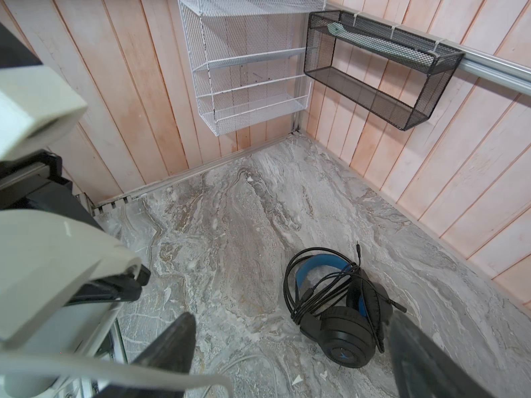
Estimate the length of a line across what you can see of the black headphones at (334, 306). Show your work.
Physical size ≈ 15.5 cm
Endpoints: (301, 331), (370, 280)
Apparent size = sqrt((370 - 301)^2 + (331 - 280)^2) = 86 px
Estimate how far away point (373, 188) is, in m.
0.738
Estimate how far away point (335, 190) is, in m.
0.701
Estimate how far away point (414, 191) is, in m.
0.656
